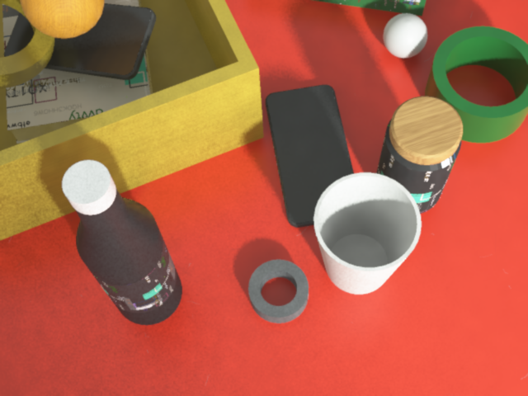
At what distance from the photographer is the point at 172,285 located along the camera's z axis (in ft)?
2.121

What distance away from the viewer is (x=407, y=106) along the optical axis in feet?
2.074

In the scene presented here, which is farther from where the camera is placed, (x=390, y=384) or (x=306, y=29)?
(x=306, y=29)

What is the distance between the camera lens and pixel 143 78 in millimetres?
753

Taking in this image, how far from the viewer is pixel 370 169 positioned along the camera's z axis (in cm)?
74.0

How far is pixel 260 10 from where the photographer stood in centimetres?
81.8

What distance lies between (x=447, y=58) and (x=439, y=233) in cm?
16.4

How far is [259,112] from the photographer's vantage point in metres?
0.712

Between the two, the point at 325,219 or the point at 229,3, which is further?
the point at 229,3

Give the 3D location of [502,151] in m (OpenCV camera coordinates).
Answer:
(0.224, -0.044, 0.743)

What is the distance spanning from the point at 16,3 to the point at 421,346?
0.484 metres

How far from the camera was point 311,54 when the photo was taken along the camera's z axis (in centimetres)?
79.4

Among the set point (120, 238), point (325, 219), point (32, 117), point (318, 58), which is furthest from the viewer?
point (318, 58)

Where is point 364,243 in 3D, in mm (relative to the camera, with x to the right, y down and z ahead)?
(90, 41, 706)

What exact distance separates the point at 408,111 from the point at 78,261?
0.321 metres

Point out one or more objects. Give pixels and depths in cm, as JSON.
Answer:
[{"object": "jar", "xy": [421, 148], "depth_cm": 61.7}]

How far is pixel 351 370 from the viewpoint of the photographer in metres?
0.664

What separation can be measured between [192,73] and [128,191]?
0.455ft
